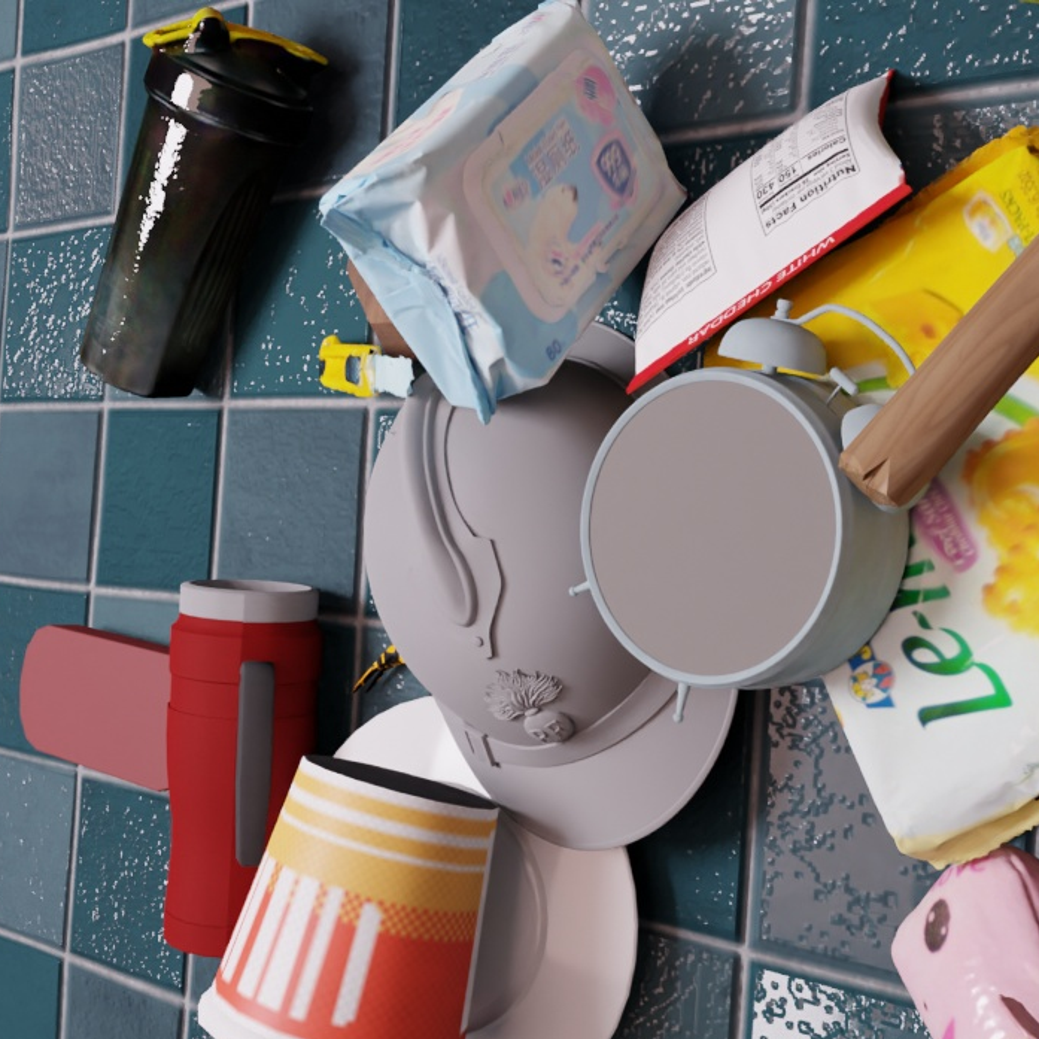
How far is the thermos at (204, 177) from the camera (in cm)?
80.7
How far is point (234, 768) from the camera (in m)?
0.713
